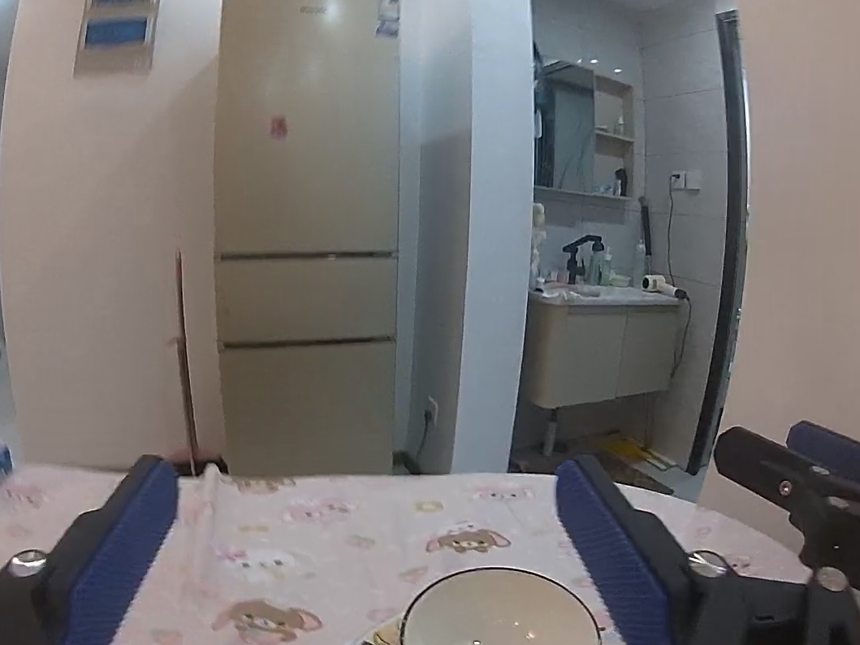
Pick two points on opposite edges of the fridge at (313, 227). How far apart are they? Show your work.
Real size: about 50.8 cm
Opposite edges: (215, 227), (397, 227)
Size in pixels = 397 - 215 = 182 px
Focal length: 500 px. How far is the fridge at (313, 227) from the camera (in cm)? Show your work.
Distance from the camera = focal length * real size / size in pixels = 500 * 50.8 / 182 = 139.6 cm
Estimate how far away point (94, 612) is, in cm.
7.1
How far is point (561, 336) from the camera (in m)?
1.687
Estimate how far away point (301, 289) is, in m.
1.375
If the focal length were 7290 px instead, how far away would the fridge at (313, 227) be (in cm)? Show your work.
Distance from the camera = focal length * real size / size in pixels = 7290 * 50.8 / 182 = 2034.8 cm
